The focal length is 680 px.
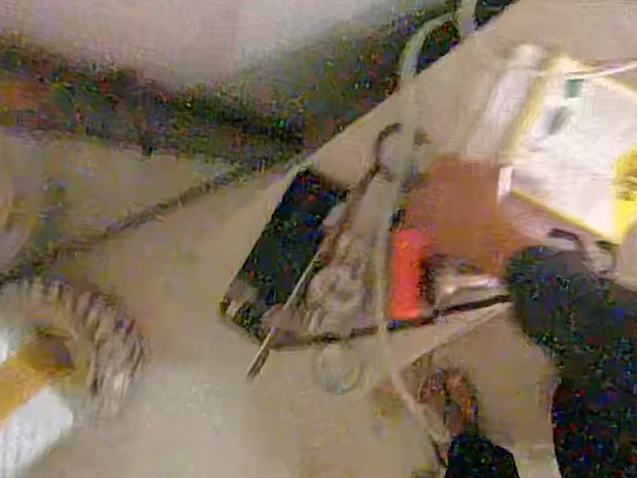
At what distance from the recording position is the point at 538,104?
2.031ft

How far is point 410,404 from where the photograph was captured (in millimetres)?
684

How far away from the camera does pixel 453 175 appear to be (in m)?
0.652

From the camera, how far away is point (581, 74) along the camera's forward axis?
1.985 feet

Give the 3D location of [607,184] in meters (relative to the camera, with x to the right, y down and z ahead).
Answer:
(0.271, -0.051, 0.608)

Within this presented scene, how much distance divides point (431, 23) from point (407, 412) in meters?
0.391

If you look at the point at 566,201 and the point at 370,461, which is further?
the point at 370,461

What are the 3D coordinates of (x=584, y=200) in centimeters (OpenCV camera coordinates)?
(25.3, -3.6, 61.7)

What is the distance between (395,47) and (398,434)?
38.9 centimetres

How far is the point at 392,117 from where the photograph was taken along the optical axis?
2.209 feet

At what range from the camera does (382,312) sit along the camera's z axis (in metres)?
0.672

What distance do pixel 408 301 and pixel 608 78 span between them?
28.0 cm

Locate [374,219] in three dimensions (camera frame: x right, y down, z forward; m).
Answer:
(0.058, -0.019, 0.669)

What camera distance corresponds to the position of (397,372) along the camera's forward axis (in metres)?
0.683

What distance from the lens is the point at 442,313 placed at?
668 mm

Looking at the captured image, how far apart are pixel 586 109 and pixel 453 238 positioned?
0.172 meters

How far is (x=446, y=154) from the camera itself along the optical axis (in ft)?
2.159

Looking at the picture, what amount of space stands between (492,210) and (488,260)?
1.89 inches

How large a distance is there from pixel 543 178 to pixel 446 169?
93mm
